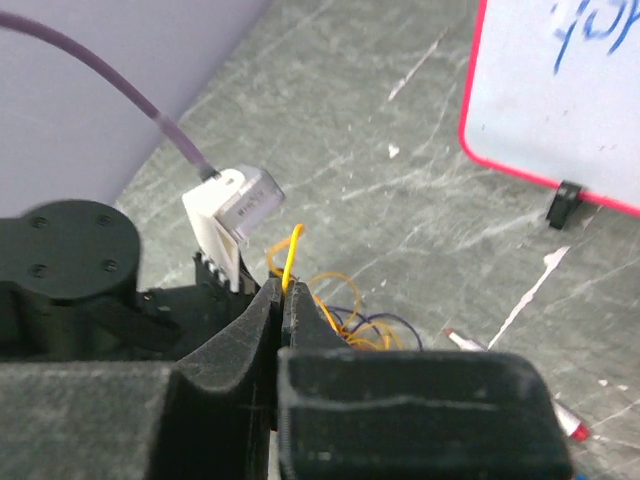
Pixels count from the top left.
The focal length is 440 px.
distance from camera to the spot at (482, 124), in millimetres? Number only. 349
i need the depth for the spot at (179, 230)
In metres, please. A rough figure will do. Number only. 0.53
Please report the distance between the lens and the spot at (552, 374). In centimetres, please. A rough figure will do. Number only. 31
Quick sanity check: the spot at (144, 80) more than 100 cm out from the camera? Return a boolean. False
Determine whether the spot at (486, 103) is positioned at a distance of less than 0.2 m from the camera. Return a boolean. False
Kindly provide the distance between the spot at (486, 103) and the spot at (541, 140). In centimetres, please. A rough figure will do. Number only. 5
